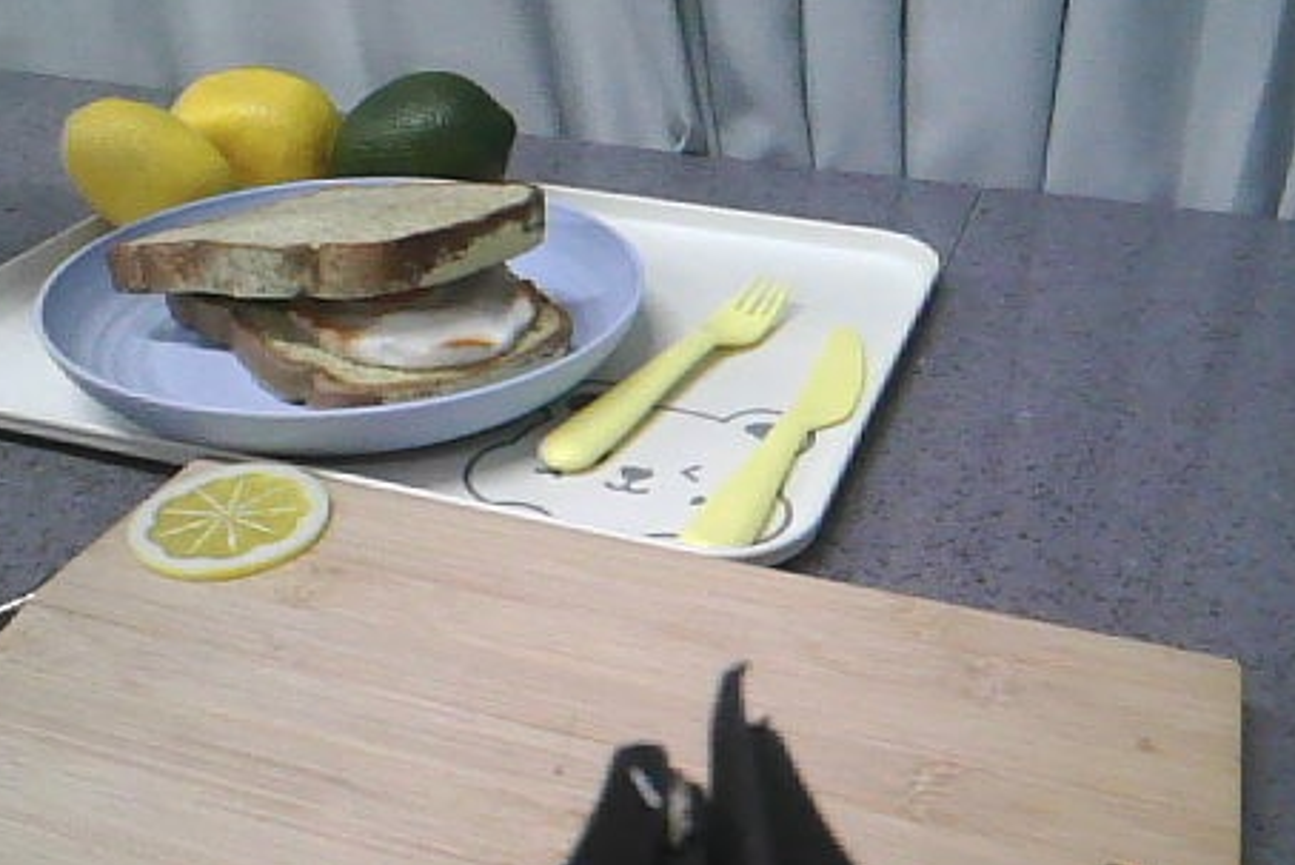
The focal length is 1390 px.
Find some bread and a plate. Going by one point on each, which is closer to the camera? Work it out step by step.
Bread: pixel (338, 238), depth ≈ 48.2 cm
Plate: pixel (118, 344), depth ≈ 53.4 cm
Compare the depths: 48.2 < 53.4
Answer: bread
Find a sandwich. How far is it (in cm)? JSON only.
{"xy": [352, 292], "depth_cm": 47.6}
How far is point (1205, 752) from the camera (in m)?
0.348
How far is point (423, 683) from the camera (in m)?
0.372
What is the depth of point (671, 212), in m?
0.658
